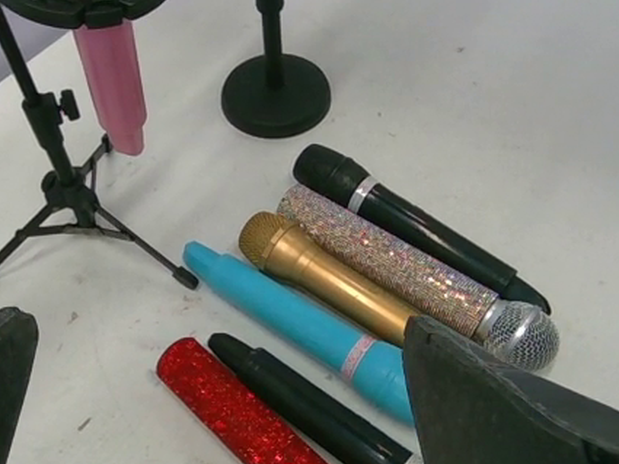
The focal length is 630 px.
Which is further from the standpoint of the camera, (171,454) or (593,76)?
(593,76)

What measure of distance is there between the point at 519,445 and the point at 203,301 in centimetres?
43.7

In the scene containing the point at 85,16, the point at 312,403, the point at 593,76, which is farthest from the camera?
the point at 593,76

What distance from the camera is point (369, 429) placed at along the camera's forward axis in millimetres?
422

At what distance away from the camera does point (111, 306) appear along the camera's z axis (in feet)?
1.657

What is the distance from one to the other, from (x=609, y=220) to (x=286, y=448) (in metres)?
0.346

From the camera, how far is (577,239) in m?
0.555

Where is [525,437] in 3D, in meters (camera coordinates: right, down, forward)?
(0.029, 0.028, 0.088)

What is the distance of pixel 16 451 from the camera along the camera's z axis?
0.433m

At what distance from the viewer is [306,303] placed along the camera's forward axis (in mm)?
478

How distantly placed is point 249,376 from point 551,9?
543 millimetres

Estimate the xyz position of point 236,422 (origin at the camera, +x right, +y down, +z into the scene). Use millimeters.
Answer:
(-50, 129, 420)

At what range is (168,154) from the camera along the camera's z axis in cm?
60.1

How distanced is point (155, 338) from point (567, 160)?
40.2 centimetres

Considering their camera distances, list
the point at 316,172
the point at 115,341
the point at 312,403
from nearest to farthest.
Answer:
the point at 312,403
the point at 115,341
the point at 316,172

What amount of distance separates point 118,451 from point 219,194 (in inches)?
9.60

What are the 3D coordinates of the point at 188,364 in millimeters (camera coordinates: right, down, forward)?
(-87, 95, 443)

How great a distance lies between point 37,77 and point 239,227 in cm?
30.7

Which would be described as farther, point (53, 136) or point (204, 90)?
point (204, 90)

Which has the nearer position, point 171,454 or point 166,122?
point 171,454

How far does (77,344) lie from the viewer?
48.4 centimetres

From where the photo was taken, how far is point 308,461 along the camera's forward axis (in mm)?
404

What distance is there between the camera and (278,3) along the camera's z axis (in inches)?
21.70
